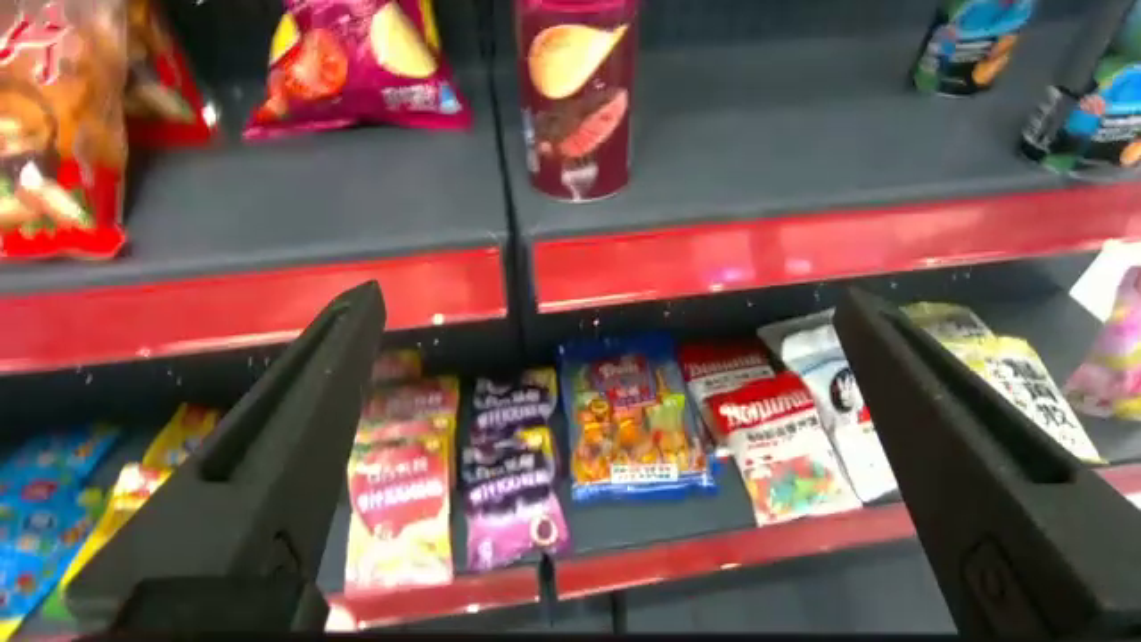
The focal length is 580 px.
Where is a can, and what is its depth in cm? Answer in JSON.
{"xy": [576, 34], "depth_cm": 28.0}
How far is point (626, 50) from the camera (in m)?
0.292
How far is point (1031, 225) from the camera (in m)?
0.342
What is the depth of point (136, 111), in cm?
41.1
